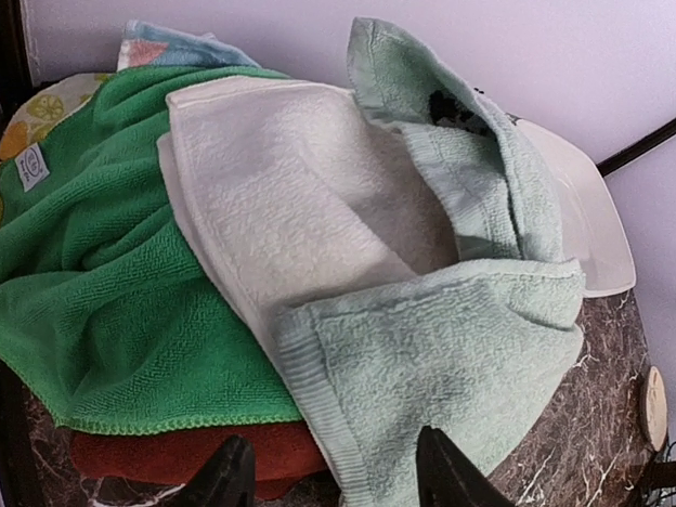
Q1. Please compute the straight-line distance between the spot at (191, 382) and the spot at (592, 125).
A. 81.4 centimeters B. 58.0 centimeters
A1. A

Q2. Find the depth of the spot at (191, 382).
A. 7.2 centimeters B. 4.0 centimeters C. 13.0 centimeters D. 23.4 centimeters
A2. C

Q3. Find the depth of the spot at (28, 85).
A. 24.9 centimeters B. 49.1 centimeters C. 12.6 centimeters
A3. A

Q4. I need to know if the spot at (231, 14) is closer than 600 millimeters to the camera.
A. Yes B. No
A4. A

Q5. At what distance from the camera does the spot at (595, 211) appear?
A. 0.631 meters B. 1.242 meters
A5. A

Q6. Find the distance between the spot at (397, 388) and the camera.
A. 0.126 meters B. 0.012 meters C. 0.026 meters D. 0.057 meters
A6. A

